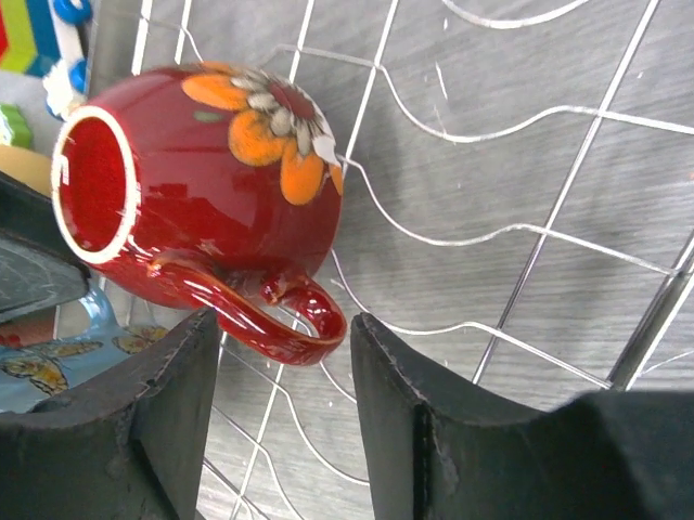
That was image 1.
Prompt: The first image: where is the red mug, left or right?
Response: left

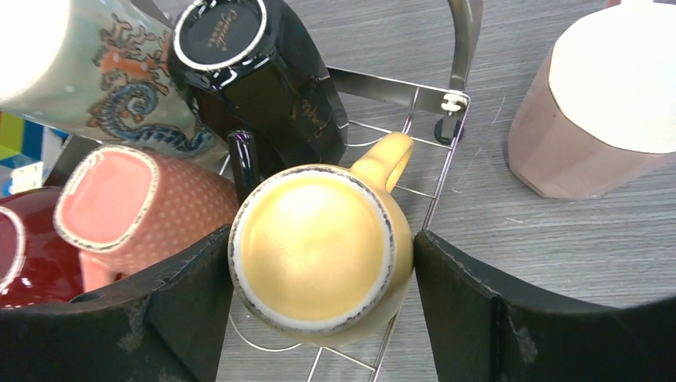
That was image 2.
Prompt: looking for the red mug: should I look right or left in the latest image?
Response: left

